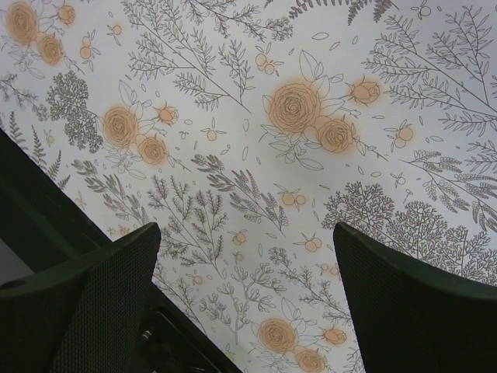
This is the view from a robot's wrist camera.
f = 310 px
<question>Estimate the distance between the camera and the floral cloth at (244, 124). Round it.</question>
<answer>27 cm</answer>
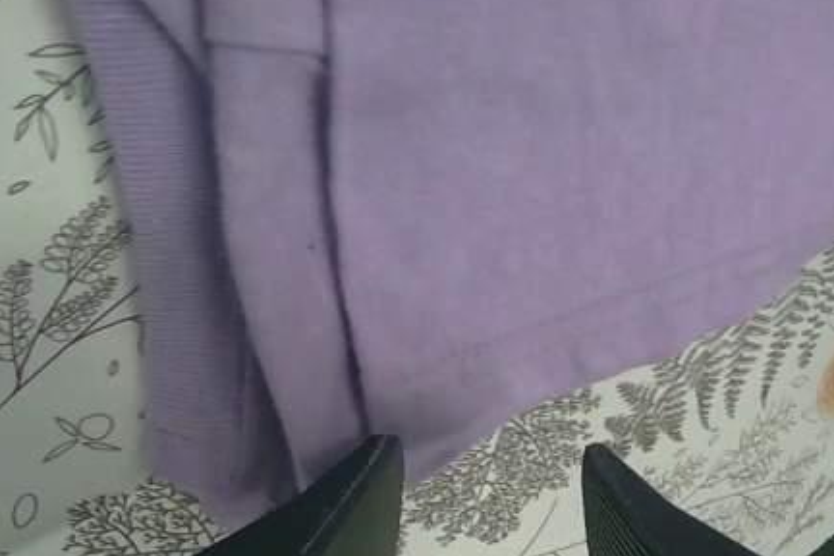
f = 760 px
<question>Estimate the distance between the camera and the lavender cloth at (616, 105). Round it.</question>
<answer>15 cm</answer>
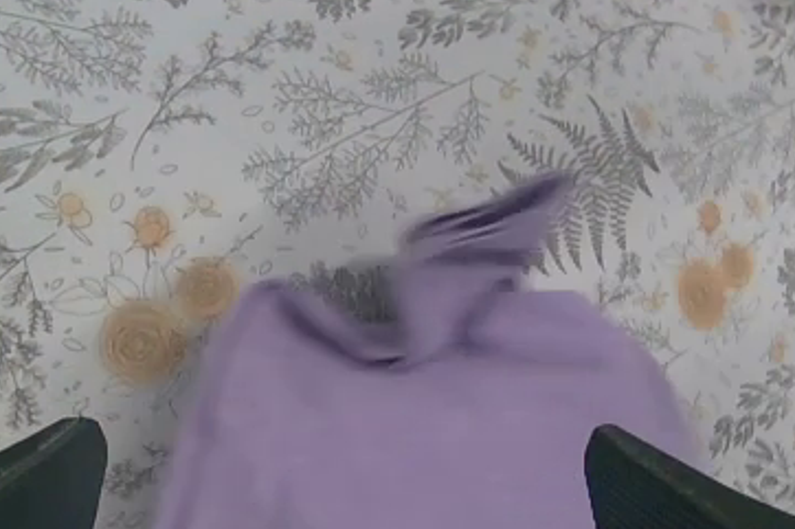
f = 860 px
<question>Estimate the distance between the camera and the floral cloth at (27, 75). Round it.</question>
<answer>39 cm</answer>
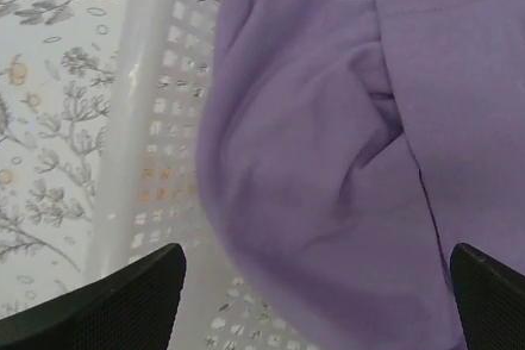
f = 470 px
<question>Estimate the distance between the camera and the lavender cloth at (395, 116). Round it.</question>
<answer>22 cm</answer>
